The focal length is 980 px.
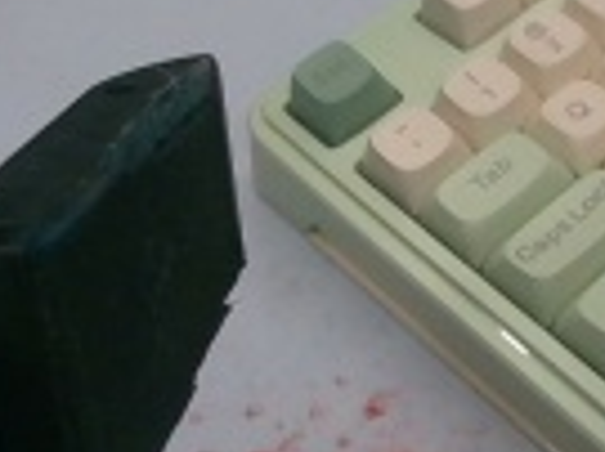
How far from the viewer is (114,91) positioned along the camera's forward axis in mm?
105

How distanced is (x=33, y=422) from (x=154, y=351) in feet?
0.046

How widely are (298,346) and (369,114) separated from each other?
0.052 meters

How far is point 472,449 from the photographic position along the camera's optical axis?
0.185 m

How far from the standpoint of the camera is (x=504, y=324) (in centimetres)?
17.1

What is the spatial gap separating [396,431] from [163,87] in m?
0.110

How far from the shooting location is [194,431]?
211 millimetres

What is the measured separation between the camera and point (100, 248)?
0.280 feet

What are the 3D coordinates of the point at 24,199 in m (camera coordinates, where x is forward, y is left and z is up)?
(0.085, 0.021, 0.002)

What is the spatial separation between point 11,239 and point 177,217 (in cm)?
2.1

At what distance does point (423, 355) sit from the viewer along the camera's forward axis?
0.203 m

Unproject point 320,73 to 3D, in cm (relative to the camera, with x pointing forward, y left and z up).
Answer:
(21.1, -0.5, 3.3)

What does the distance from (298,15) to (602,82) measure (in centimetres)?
12.5

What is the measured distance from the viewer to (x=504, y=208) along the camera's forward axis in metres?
0.180

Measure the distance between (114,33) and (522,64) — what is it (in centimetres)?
16.1

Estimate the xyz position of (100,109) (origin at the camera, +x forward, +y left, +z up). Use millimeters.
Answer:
(100, 19, 11)

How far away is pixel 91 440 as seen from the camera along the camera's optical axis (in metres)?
0.084

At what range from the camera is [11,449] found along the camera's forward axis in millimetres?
84
